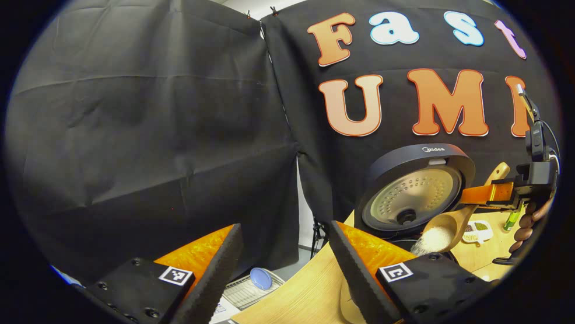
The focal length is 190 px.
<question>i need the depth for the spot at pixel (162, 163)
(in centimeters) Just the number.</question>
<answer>47.1</answer>
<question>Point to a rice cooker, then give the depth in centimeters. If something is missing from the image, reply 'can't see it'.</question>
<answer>(414, 191), 28.3 centimetres</answer>
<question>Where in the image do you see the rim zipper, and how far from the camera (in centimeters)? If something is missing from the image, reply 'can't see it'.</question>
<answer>can't see it</answer>
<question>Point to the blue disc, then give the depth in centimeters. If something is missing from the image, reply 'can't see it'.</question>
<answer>(259, 279), 116.1 centimetres</answer>
